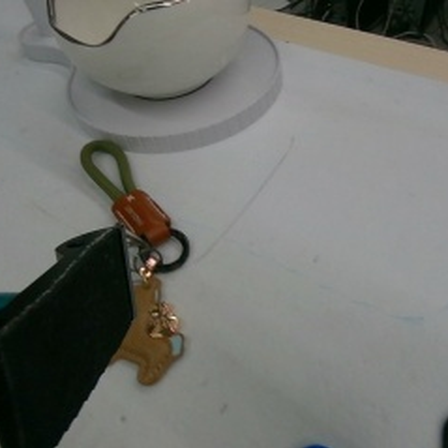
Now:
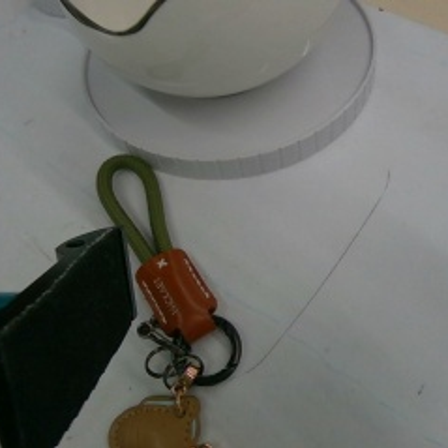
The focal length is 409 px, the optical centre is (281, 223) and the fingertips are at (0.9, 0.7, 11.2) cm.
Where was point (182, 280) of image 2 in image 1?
[146, 208]
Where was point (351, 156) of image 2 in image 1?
[265, 130]
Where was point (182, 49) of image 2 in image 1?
[139, 54]
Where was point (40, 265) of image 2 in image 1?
[38, 216]
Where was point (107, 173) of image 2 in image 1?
[88, 152]
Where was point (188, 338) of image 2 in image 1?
[150, 240]
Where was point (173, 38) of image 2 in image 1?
[134, 48]
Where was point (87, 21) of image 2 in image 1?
[73, 40]
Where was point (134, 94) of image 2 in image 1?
[105, 101]
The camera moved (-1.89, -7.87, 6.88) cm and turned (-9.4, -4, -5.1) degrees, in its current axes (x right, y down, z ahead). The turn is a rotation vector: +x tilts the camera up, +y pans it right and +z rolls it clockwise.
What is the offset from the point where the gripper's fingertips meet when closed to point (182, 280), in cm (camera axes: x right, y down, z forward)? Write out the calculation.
Match in image 1: (146, 208)
Lens distortion: small
Without the rotation = (146, 208) rotated by (9.4, 4, 5.1) degrees = (179, 130)
Disparity in y = 130 - 280 = -150 px
Pixels from centre = 130 - 223 = -93 px
Depth = (focal length * move down - pixels from centre * move ahead) / disparity = (409 * (-7.87) - (-93) * 6.88) / (-150) = (-3218.83 - (-639.84)) / (-150) = -2578.99 / (-150) = 17.2 cm
Right of the camera = (x - centre x) * depth / focal length = (182 - 281) * 17.2 / 409 = -4.2 cm
Down from the camera = (y - centre y) * depth / focal length = (280 - 223) * 17.2 / 409 = 2.4 cm
From the fingertips = (right, down, depth) - fingertips = (-4.2, 2.4, 17.2) - (0.9, 0.7, 11.2) = (-5.1, 1.7, 6.0) cm
Between the fingers? no
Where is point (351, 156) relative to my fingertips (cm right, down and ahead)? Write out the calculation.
Match in image 1: (265, 130)
Lens distortion: small
Without the rotation = (265, 130) rotated by (9.4, 4, 5.1) degrees = (305, 56)
Disparity in y = 56 - 156 = -100 px
Pixels from centre = 56 - 223 = -167 px
Depth = (focal length * move down - pixels from centre * move ahead) / disparity = (409 * (-7.87) - (-167) * 6.88) / (-100) = (-3218.83 - (-1148.96)) / (-100) = -2069.87 / (-100) = 20.7 cm
Right of the camera = (x - centre x) * depth / focal length = (351 - 281) * 20.7 / 409 = 3.5 cm
Down from the camera = (y - centre y) * depth / focal length = (156 - 223) * 20.7 / 409 = -3.4 cm
From the fingertips = (right, down, depth) - fingertips = (3.5, -3.4, 20.7) - (0.9, 0.7, 11.2) = (2.6, -4.1, 9.5) cm
Between the fingers? no
